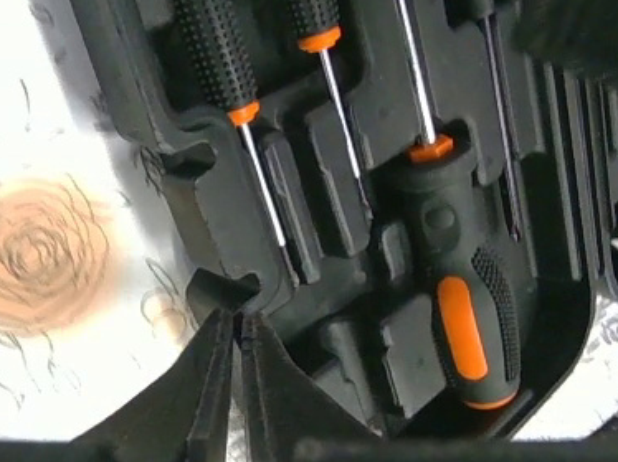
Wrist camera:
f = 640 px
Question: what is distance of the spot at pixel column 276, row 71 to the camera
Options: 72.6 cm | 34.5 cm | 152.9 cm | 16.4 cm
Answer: 16.4 cm

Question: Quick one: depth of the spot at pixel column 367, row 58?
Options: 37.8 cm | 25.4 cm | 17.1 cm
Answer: 17.1 cm

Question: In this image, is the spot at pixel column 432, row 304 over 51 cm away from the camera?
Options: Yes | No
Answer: No

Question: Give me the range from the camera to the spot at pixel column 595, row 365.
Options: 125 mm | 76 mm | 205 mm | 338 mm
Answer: 338 mm

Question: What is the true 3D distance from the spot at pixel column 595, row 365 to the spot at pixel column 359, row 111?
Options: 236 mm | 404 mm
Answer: 236 mm

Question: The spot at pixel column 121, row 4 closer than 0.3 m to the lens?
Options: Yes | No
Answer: Yes

